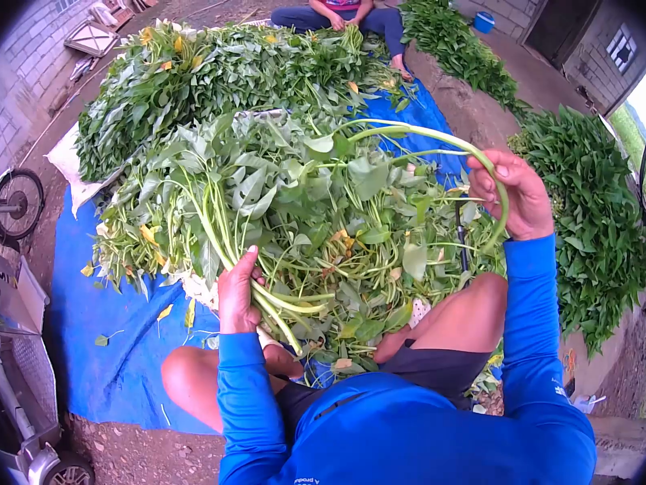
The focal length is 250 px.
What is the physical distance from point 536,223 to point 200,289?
91.4 centimetres

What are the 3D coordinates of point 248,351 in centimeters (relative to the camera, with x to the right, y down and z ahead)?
(-11.6, 16.9, 35.0)

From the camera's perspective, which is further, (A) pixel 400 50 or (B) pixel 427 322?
(A) pixel 400 50

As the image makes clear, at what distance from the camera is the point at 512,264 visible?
0.30m

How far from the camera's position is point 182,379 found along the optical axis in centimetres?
31.1

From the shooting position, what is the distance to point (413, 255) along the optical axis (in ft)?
1.22

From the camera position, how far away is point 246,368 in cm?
33.8

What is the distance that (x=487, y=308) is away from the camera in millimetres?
398

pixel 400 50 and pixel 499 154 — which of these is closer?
pixel 499 154

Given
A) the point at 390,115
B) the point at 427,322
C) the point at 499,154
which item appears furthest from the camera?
the point at 390,115

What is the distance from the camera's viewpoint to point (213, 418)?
309 mm

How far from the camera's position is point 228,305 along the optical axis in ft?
1.17

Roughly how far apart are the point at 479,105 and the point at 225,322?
123.5 centimetres

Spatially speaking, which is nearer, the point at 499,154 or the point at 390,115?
the point at 499,154

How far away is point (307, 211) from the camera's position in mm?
682

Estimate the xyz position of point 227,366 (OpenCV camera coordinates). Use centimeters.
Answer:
(-14.9, 19.3, 33.4)

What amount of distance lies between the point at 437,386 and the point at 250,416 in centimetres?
39.2

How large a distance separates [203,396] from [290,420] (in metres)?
0.17

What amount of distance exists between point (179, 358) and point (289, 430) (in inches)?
9.30

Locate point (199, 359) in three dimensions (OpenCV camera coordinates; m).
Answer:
(-0.216, 0.201, 0.358)

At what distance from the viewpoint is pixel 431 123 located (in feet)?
3.62

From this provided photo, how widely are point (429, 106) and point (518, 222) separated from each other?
1.19 metres

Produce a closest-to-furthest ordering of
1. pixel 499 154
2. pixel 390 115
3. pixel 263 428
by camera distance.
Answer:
pixel 499 154
pixel 263 428
pixel 390 115
